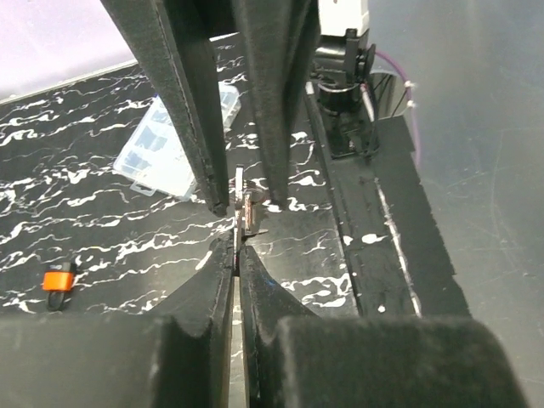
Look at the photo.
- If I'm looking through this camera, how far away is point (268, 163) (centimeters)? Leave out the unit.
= 11.8
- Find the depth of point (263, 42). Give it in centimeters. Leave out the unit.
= 10.1
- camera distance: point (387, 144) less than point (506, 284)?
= Nope.
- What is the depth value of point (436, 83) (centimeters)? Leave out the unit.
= 58.0
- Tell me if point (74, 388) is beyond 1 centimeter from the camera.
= Yep.
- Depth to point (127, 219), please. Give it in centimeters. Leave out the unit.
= 56.8
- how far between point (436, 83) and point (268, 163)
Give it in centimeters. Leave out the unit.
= 55.2
